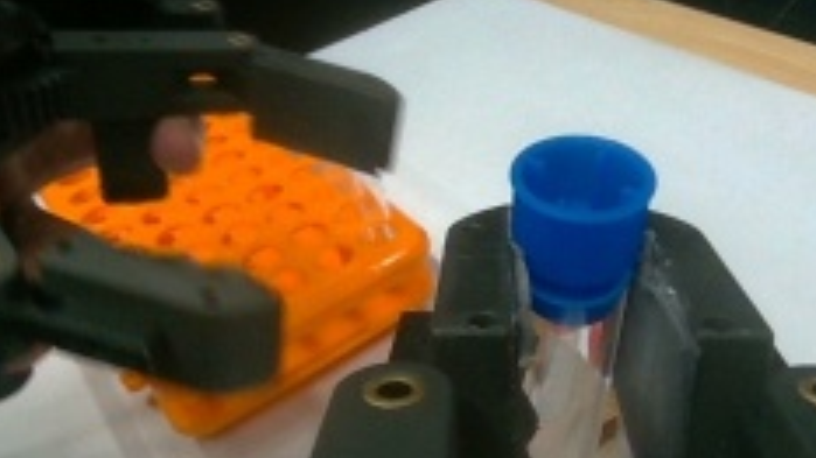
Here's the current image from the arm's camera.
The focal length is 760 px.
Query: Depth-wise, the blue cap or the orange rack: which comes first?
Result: blue cap
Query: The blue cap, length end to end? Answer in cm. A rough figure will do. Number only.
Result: 2
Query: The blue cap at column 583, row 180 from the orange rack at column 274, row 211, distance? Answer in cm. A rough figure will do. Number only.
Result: 30
